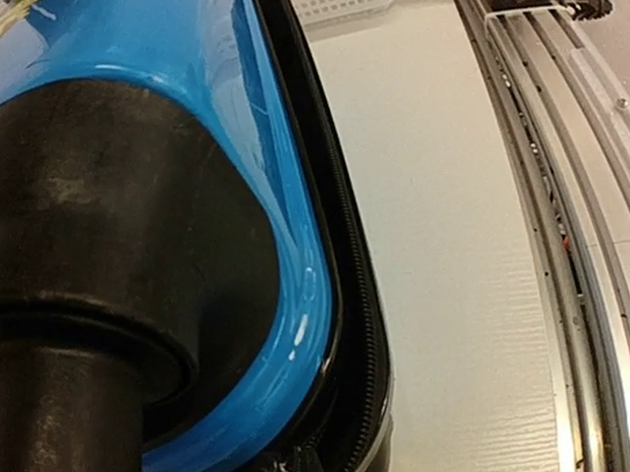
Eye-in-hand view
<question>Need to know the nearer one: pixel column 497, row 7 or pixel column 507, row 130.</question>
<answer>pixel column 507, row 130</answer>
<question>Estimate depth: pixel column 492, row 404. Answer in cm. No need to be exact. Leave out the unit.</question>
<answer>23</answer>
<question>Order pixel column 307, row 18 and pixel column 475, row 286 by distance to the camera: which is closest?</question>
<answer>pixel column 475, row 286</answer>
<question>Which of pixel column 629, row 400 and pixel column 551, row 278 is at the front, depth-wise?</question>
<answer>pixel column 629, row 400</answer>
